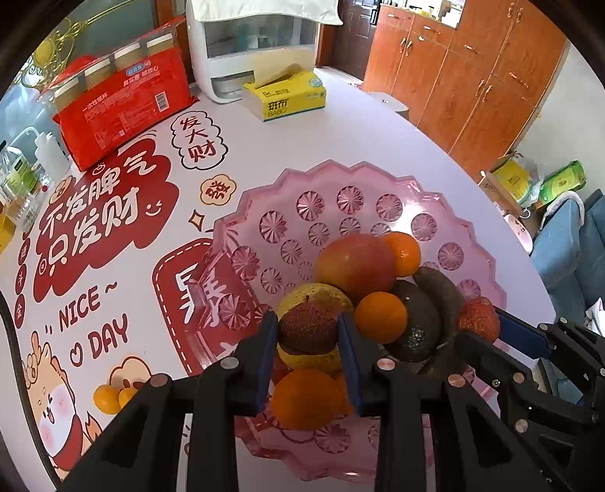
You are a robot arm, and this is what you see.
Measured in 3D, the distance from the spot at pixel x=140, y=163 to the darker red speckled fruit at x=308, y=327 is 0.397 m.
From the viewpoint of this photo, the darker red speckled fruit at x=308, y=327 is 0.112 m away.
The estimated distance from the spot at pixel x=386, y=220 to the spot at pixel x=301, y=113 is 0.293 m.
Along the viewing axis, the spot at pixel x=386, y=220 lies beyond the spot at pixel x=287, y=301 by 0.076 m.
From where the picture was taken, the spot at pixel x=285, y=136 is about 0.361 m away.
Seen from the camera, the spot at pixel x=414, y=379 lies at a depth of 0.064 m.
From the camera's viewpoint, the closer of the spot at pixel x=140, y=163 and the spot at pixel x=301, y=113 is the spot at pixel x=140, y=163.
